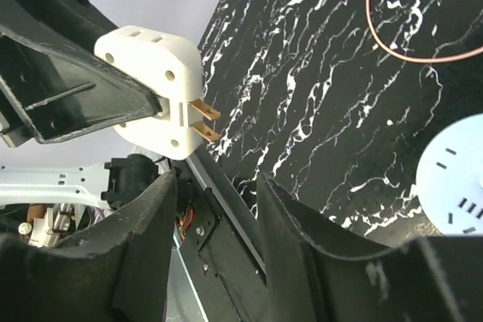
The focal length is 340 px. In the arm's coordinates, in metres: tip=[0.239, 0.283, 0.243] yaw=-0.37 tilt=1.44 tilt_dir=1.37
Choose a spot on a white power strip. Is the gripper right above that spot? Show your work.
White power strip: pixel (164, 61)
Going straight down, the gripper lands at: (440, 235)
Gap right in the image: about 0.007 m, ignoring height (the point only appears left of the landing spot because of the viewpoint)
Gap up in the image: about 0.043 m
Image right, in the arm's axes = (cos(yaw), sin(yaw)) = (cos(-0.37), sin(-0.37)) = (0.932, -0.362)
Image up, in the arm's axes = (-sin(yaw), cos(yaw)) = (0.362, 0.932)
Move = gap right * image right + gap up * image up = 0.007 * (0.932, -0.362) + 0.043 * (0.362, 0.932) = (0.022, 0.038) m
Goal = tip + move = (0.239, 0.283) + (0.022, 0.038) = (0.261, 0.321) m
Length of the move = sqrt(0.022^2 + 0.038^2) = 0.044 m
Lined up (within 0.02 m)? 0.044 >= 0.02, so no
